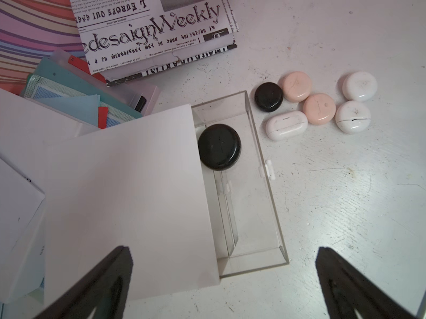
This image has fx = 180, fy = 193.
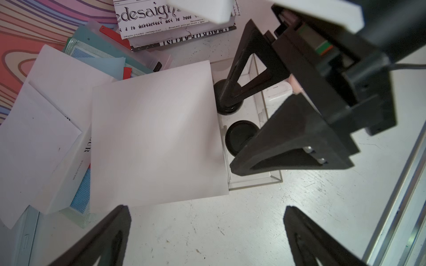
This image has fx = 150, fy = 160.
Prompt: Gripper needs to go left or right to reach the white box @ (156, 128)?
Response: Left.

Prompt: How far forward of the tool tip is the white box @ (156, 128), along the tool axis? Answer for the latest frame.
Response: Around 4.1 inches.

